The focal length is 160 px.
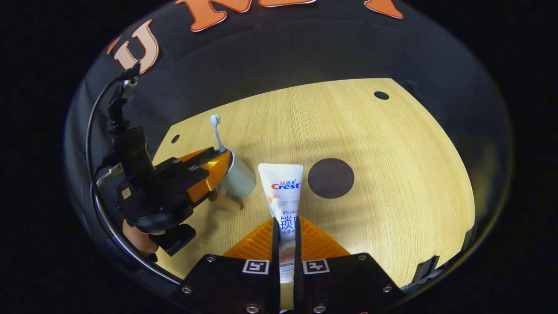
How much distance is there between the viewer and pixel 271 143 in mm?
383

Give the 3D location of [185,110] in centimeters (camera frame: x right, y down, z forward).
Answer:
(-38.9, -22.0, 51.6)

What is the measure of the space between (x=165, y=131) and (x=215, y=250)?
618 millimetres

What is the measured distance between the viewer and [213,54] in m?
0.332

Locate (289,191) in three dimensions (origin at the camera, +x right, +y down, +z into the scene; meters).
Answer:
(0.010, 0.039, 0.145)

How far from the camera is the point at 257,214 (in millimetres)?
280

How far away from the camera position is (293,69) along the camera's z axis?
43.3cm

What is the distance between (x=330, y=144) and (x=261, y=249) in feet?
0.979

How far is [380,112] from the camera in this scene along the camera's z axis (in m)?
0.341

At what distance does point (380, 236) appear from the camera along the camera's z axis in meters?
0.190

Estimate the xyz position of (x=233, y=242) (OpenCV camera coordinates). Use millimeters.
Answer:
(-96, 199, 254)

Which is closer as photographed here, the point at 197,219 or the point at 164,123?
the point at 197,219

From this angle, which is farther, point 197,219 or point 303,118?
point 303,118

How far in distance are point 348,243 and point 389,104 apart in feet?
1.457

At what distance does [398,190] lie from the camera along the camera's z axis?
0.739 ft

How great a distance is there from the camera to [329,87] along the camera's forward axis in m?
0.463

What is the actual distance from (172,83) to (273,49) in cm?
37.5

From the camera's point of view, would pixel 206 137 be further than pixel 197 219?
Yes

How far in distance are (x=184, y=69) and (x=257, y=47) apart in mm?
251

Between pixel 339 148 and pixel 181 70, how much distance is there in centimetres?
55.7

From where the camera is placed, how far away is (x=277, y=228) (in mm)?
124

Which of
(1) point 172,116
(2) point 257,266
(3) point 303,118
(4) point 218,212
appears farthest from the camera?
(1) point 172,116

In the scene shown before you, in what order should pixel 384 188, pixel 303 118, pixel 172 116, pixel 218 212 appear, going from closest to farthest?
pixel 384 188 < pixel 218 212 < pixel 303 118 < pixel 172 116
